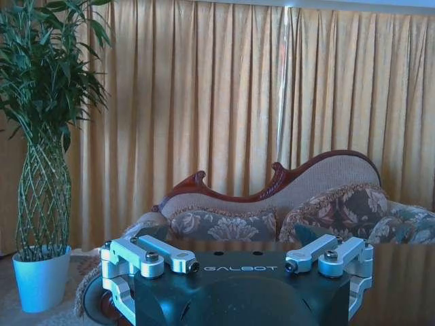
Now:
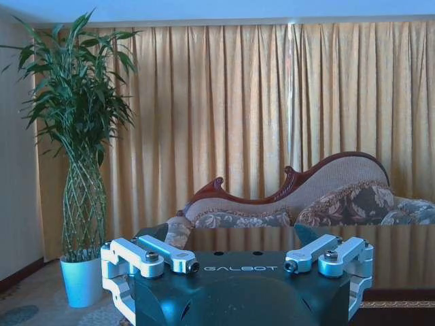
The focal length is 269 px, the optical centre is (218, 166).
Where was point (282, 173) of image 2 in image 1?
[269, 170]
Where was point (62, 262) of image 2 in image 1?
[15, 261]
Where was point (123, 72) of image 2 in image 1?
[98, 45]
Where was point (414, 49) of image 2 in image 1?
[414, 46]
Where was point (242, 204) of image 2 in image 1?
[225, 202]
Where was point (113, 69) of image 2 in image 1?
[86, 41]
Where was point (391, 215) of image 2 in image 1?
[386, 222]
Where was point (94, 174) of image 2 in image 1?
[58, 161]
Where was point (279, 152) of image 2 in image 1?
[266, 146]
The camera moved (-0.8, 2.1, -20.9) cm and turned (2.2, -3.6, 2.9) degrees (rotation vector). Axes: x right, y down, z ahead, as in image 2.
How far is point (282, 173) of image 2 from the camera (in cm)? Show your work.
In image 1: (269, 170)
Lens distortion: small
Without the rotation = (269, 170) rotated by (-2.2, 3.6, -2.9) degrees = (287, 177)
Parallax in x = 287 − 282 = 5 px, too small to triangulate
Estimated depth ≈ 264.8 cm
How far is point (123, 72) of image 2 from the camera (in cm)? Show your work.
In image 1: (98, 45)
Lens distortion: small
Without the rotation = (98, 45) rotated by (-2.2, 3.6, -2.9) degrees = (114, 66)
Parallax in x = 114 − 123 = -9 px, too small to triangulate
Estimated depth ≈ 264.0 cm
